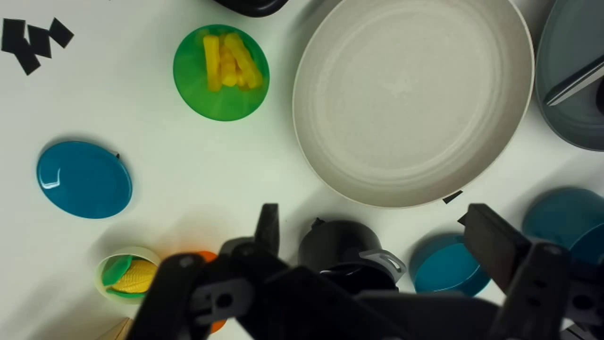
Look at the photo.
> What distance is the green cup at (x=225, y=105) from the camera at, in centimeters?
Maybe 31.1 centimeters.
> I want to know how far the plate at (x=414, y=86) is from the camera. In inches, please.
Approximately 14.8 inches.
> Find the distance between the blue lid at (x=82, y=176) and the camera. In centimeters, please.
The depth is 39.0 centimeters.
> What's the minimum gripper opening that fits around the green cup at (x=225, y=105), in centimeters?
I'd say 7.9 centimeters.
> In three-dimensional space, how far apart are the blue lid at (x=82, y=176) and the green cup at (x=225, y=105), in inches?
Roughly 8.1 inches in a straight line.
